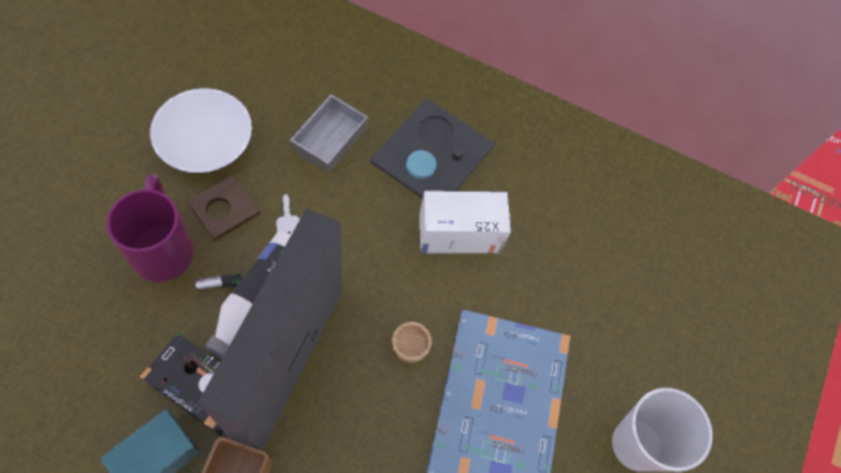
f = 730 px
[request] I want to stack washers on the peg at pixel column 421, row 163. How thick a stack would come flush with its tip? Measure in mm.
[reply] 8 mm
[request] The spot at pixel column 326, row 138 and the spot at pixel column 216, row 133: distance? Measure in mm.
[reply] 141 mm
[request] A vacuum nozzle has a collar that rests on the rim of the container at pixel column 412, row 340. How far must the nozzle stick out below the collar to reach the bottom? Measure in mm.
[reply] 15 mm
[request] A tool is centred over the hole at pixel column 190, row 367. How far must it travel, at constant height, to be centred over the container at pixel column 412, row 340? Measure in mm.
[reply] 242 mm
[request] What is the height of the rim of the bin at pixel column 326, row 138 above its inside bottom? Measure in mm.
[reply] 22 mm
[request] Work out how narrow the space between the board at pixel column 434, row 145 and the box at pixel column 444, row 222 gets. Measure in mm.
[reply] 6 mm
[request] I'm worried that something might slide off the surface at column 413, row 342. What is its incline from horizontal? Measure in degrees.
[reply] 0°
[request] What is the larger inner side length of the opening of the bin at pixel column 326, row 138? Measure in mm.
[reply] 82 mm
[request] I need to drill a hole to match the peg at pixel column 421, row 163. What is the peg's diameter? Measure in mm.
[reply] 37 mm
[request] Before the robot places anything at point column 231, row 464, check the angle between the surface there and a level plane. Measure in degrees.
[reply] 0°
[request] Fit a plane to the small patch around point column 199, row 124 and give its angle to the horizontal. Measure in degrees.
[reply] 1°
